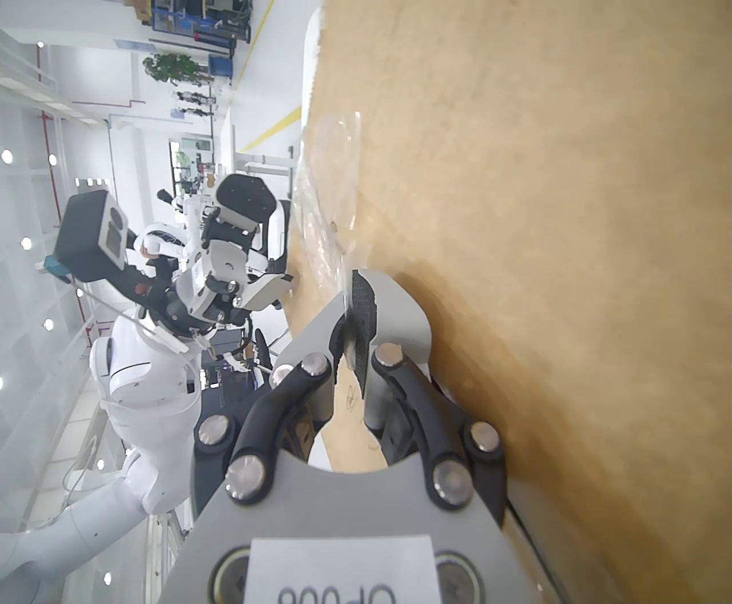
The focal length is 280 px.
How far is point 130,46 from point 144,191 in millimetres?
2751

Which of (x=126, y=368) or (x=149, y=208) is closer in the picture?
(x=126, y=368)

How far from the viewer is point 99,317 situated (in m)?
5.97

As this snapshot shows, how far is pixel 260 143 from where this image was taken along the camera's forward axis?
11.456 ft

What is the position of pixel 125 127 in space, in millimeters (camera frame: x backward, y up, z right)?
(-5395, 3492, -4829)

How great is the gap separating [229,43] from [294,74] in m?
3.20

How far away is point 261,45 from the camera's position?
325.2 centimetres

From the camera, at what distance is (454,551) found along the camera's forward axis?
0.05 m

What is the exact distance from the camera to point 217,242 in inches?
10.28

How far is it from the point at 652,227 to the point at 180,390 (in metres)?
0.41

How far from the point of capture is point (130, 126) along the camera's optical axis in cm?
542.7

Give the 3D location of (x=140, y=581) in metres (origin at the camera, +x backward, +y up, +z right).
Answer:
(-3.338, -3.974, -2.971)

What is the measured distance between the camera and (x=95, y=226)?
0.603ft

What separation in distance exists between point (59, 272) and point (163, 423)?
0.788ft

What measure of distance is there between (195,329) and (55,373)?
23.405ft

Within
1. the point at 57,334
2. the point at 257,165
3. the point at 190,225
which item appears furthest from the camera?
the point at 57,334

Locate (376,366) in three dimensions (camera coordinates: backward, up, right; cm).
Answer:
(-8.5, -2.3, 0.6)

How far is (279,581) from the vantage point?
42 millimetres

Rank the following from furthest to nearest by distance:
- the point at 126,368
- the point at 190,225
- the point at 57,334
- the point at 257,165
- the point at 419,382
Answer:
the point at 57,334 → the point at 257,165 → the point at 190,225 → the point at 126,368 → the point at 419,382

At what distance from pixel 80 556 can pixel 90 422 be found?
6.64 meters

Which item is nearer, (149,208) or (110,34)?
(110,34)

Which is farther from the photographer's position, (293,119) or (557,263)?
(293,119)

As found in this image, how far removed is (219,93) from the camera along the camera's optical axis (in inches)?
202.85
